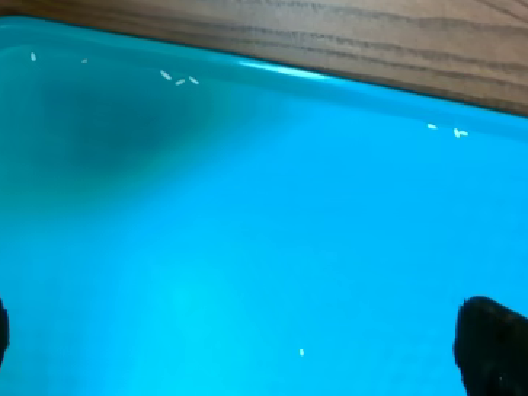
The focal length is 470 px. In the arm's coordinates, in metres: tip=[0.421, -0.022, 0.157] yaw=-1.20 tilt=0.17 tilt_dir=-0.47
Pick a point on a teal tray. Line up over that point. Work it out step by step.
Teal tray: pixel (236, 219)
Spot straight below the gripper: (193, 107)
Gap right in the image ≈ 0.023 m
Gap up in the image ≈ -0.066 m
Image right, in the arm's axes = (cos(yaw), sin(yaw)) = (cos(-1.20), sin(-1.20)) = (0.362, -0.932)
Image up, in the arm's axes = (-sin(yaw), cos(yaw)) = (0.932, 0.362)
Move = gap right × image right + gap up × image up = 0.023 × (0.362, -0.932) + (-0.066) × (0.932, 0.362) = (-0.053, -0.045) m
New position = tip + move = (0.421, -0.022) + (-0.053, -0.045) = (0.368, -0.067) m
Distance to move = √((-0.053)² + (-0.045)²) = 0.070 m
Lined up before moving (within 0.02 m)? 0.070 ≥ 0.02, so no
